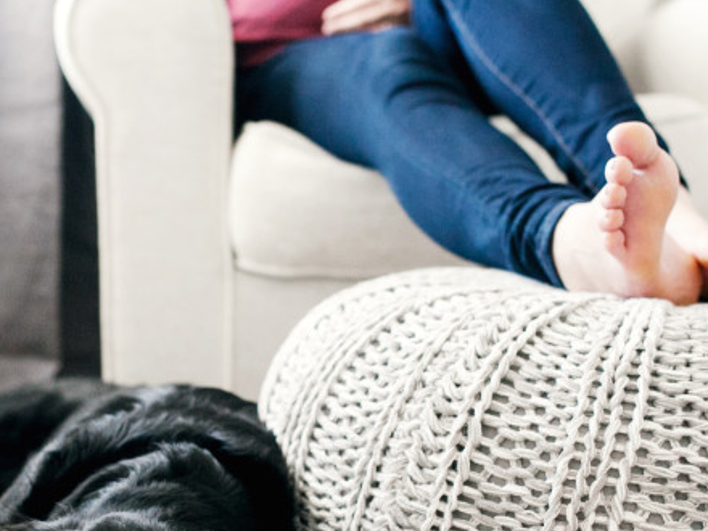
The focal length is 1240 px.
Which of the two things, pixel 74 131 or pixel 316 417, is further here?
pixel 74 131

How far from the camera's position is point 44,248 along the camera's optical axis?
2.34m

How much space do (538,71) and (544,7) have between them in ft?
0.31

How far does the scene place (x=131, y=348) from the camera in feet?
5.98

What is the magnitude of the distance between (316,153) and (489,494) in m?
0.83

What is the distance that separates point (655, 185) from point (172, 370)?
89 centimetres

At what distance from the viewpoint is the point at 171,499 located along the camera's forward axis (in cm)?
110

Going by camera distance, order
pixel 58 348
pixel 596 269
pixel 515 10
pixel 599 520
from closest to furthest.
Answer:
pixel 599 520 < pixel 596 269 < pixel 515 10 < pixel 58 348

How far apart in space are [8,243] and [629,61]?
4.07ft

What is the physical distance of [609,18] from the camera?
2.53m

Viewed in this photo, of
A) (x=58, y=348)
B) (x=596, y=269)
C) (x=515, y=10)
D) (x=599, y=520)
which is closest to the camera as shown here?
(x=599, y=520)

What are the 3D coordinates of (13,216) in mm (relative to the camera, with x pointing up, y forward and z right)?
(96, 2400, -668)

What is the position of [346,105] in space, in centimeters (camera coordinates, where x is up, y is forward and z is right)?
(21, 169, -1)

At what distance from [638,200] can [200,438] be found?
0.48 metres

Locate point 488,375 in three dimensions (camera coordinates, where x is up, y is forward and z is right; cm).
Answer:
(-9, 105, 11)

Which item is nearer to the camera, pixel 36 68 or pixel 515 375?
pixel 515 375

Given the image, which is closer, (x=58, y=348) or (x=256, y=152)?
(x=256, y=152)

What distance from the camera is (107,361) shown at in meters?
1.83

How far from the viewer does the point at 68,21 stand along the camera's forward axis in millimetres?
1778

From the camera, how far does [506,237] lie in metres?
1.36

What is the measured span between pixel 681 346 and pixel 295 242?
2.57 ft

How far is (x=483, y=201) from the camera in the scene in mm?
1392

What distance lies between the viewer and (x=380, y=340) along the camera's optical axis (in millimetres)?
1152
